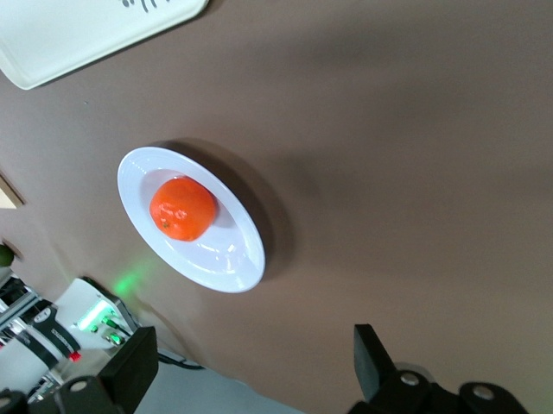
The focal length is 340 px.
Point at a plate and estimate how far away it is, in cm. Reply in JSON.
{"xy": [223, 260], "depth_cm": 44.7}
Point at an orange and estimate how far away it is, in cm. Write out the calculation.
Position in the image: (183, 207)
Opposite edges: (160, 187), (204, 231)
Apparent size = √((204 - 160)² + (231 - 187)²) = 62 px
True size ≈ 6.9 cm
Depth = focal length × true size / apparent size = 340 × 6.9 / 62 = 37.8 cm
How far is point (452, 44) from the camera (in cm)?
20.5
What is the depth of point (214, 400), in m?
0.81
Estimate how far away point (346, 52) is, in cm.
23.8
